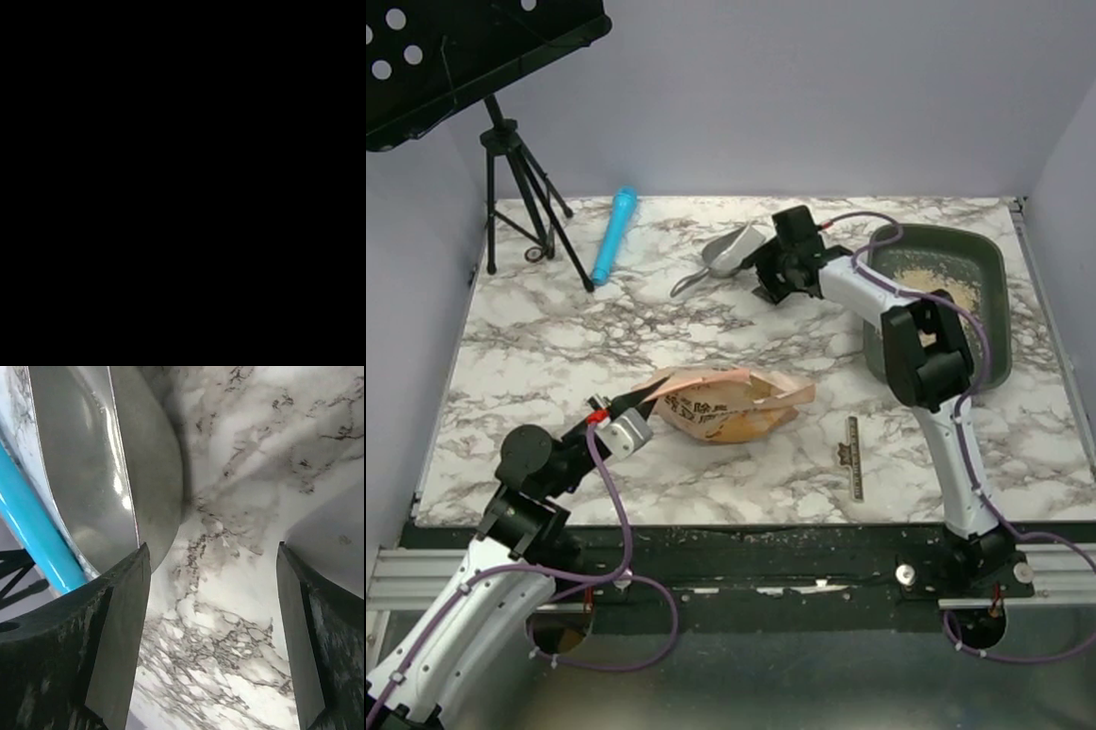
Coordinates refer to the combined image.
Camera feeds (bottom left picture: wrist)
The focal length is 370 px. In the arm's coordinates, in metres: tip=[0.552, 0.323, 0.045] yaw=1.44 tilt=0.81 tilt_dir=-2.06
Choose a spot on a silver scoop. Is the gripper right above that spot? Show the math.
Silver scoop: pixel (95, 442)
Going straight down, the gripper lands at: (249, 533)
Offset right in the picture ≈ -0.085 m
Offset up in the picture ≈ 0.023 m
Picture right, in the arm's axes = (cos(yaw), sin(yaw)) = (cos(1.44), sin(1.44)) = (0.130, 0.991)
Picture up, in the arm's axes = (-sin(yaw), cos(yaw)) = (-0.991, 0.130)
Move = offset right × picture right + offset up × picture up = -0.085 × (0.130, 0.991) + 0.023 × (-0.991, 0.130) = (-0.034, -0.081) m
Target = tip + move = (0.552, 0.323) + (-0.034, -0.081) = (0.518, 0.242) m
Length of the move = √((-0.034)² + (-0.081)²) = 0.088 m
Lined up (within 0.02 m)? 0.088 ≥ 0.02, so no
